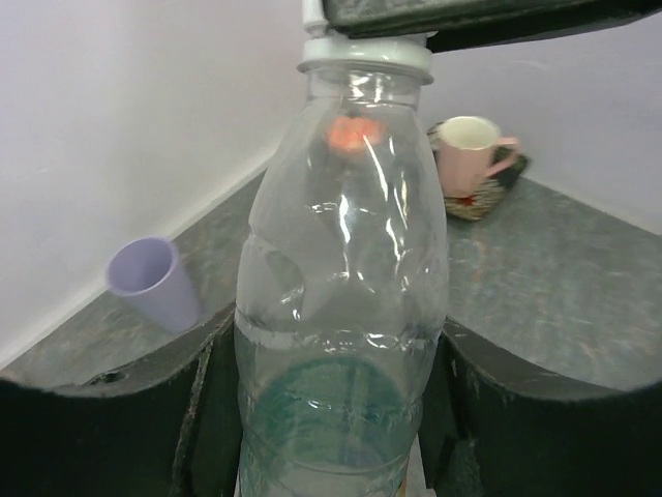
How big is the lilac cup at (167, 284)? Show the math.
Actual size: about 13.3 cm
Endpoints: (119, 252), (200, 307)
Apparent size = sqrt((200 - 119)^2 + (307 - 252)^2) = 98 px
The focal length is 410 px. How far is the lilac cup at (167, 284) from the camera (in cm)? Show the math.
Depth = focal length * actual size / apparent size = 410 * 13.3 / 98 = 55.6 cm
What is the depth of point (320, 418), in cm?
8.9
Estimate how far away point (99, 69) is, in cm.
51.0
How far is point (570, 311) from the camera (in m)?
0.543
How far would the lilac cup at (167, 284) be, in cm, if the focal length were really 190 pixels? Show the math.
Depth = focal length * actual size / apparent size = 190 * 13.3 / 98 = 25.8 cm
